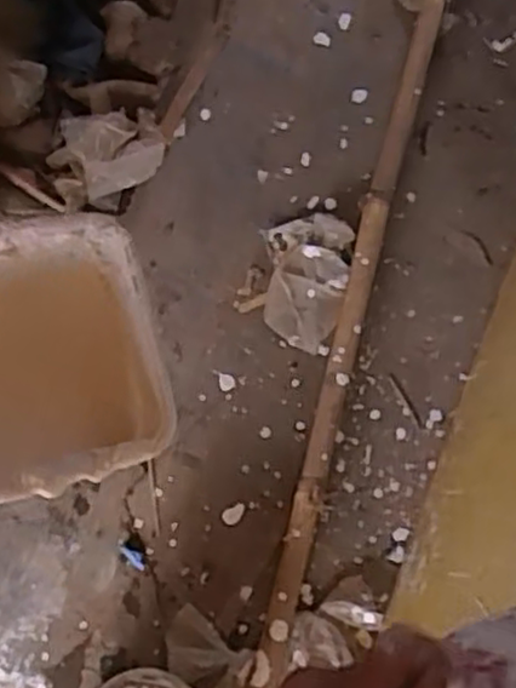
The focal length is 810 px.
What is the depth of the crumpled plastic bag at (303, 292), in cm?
120.1
